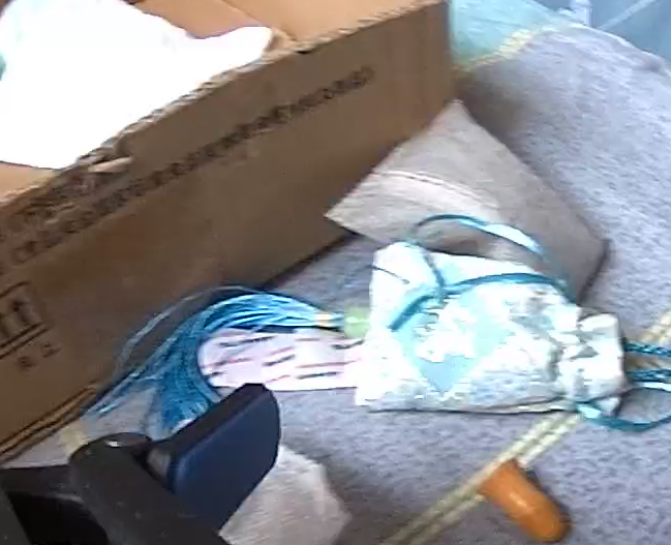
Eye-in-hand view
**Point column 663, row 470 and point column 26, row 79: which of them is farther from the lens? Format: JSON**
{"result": "point column 26, row 79"}

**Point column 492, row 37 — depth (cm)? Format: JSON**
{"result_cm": 35.8}

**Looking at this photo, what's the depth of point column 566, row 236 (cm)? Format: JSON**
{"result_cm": 23.4}

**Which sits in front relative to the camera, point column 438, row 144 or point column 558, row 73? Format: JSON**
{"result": "point column 438, row 144"}

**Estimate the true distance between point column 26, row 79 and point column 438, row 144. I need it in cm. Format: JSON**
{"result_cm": 18.0}

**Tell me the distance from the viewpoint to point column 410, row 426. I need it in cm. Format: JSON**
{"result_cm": 21.7}

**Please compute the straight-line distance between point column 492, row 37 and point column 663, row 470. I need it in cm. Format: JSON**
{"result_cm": 23.8}

